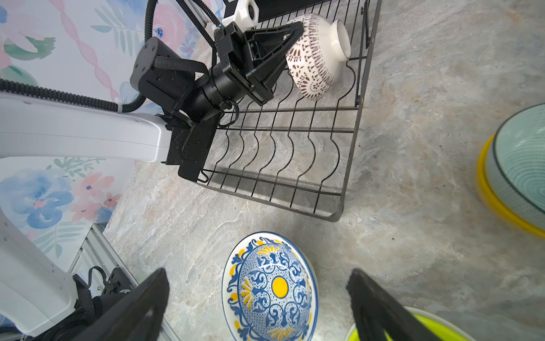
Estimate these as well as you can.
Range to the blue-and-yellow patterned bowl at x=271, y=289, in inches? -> 10.3
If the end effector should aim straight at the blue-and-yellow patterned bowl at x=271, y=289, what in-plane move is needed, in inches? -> right 0.5, down 6.5
